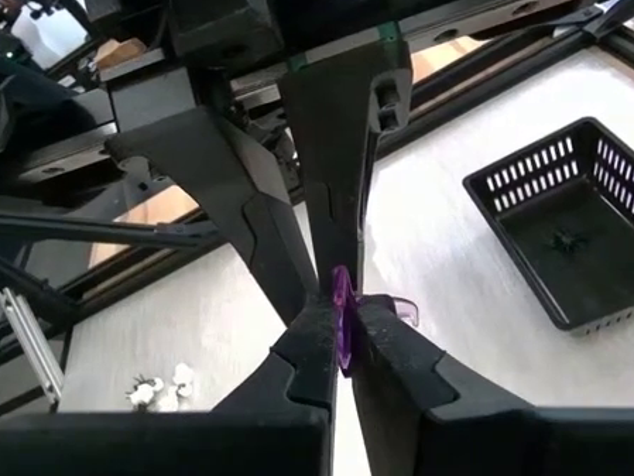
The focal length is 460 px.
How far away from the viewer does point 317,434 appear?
35mm

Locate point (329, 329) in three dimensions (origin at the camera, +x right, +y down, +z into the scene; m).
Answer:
(0.002, 0.017, 0.085)

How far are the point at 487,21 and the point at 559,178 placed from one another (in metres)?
0.323

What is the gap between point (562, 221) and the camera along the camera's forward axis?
0.383 meters

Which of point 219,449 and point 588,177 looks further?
point 588,177

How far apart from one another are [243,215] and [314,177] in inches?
0.81

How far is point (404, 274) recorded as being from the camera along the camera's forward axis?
0.431 meters

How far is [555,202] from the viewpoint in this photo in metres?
0.396

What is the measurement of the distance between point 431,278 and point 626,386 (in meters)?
0.164

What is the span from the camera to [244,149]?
0.121m

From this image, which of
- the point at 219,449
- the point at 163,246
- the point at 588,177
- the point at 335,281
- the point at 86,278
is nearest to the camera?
the point at 219,449

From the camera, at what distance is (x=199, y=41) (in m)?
0.104

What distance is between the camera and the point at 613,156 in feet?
1.157

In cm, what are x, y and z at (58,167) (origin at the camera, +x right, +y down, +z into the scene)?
(-7.7, -2.1, 13.6)

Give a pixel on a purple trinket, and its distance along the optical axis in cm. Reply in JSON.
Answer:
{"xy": [345, 318], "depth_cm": 9.5}

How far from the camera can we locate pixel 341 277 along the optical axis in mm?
113

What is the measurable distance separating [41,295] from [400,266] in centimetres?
46.6

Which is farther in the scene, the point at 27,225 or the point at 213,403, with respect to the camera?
the point at 27,225
